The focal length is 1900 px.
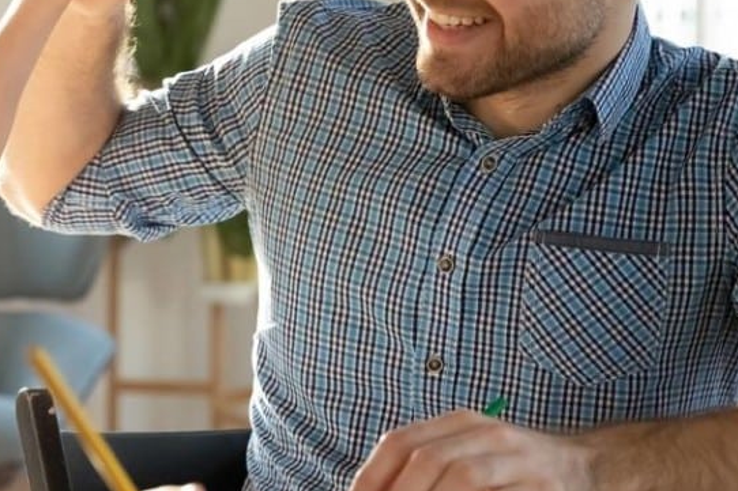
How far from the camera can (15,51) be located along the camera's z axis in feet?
5.98

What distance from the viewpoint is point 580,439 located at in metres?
1.58

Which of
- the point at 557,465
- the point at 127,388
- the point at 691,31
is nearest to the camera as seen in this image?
the point at 557,465

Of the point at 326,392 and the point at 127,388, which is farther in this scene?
the point at 127,388

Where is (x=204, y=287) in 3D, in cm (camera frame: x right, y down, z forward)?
(-47, 12, 543)

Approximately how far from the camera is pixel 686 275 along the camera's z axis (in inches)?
78.3

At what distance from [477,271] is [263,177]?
0.34 m

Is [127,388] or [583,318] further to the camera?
[127,388]

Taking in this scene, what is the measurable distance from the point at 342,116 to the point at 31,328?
2753 millimetres

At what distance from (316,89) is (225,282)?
328 cm

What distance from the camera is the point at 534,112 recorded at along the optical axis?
6.98 feet

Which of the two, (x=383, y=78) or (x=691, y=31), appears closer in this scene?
(x=383, y=78)

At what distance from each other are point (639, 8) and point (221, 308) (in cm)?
348

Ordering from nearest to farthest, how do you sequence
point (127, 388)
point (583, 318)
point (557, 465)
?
point (557, 465)
point (583, 318)
point (127, 388)

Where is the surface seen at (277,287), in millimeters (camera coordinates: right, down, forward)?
(-106, 49, 2202)

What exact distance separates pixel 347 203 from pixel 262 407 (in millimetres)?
258

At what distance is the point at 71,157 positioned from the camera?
2.25m

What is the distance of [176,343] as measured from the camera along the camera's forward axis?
5809 mm

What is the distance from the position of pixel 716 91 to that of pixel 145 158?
0.68 metres

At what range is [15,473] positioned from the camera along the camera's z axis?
4.53 meters

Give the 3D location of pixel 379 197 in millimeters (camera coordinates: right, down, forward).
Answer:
(11, -53, 2110)

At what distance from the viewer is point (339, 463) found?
2.08m

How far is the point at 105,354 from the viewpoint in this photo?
15.2 feet
